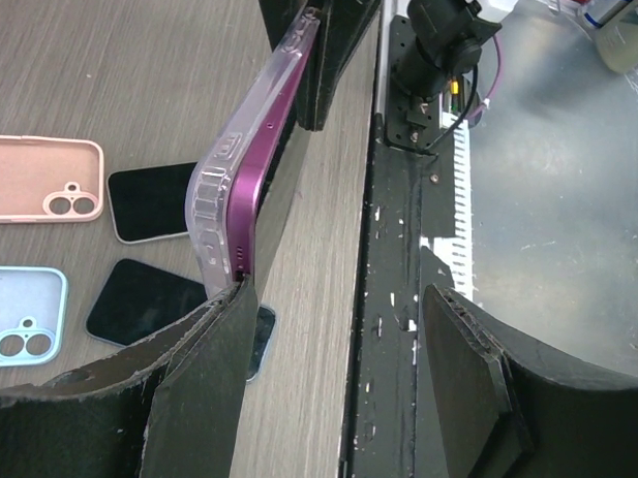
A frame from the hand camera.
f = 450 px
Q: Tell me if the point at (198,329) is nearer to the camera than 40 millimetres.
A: no
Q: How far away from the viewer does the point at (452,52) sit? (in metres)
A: ~0.448 metres
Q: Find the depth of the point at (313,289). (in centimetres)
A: ~44.0 centimetres
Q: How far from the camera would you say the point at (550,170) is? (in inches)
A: ~23.0 inches
